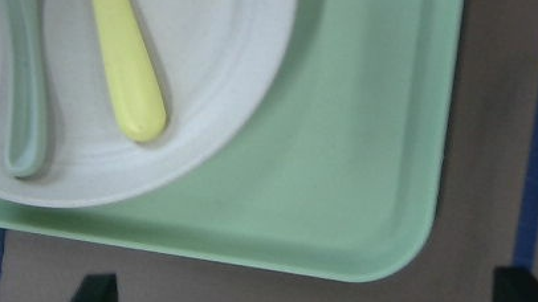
The arm's lateral step to align the jaws with the fork @ (107, 8) is 3.1 inches left.
The fork @ (107, 8) lies ahead of the gripper tips, along the gripper axis, by 4.6 inches.
In tool coordinates, the vertical delta from the gripper's pointing axis to the fork @ (107, 8) is 2.7 inches up.
